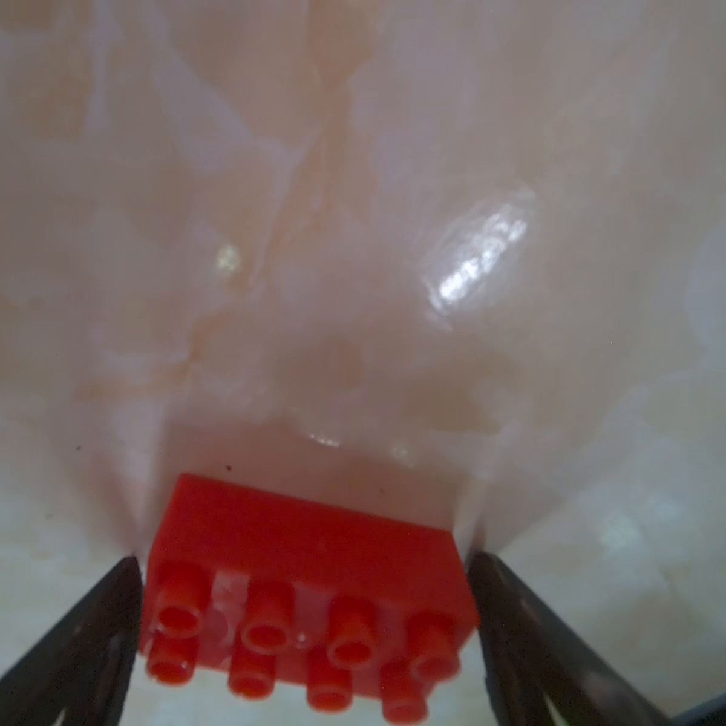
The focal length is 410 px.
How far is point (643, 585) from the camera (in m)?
0.100
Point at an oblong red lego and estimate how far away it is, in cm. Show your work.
Location: (311, 567)
Edge pixels: (148, 572), (465, 643)
Size in pixels = √((465 - 148)² + (643 - 572)²) = 325 px
True size ≈ 6.1 cm
Distance from the camera = focal length · true size / size in pixels = 410 · 6.1 / 325 = 7.7 cm
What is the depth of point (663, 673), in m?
0.116
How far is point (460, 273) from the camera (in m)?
0.068
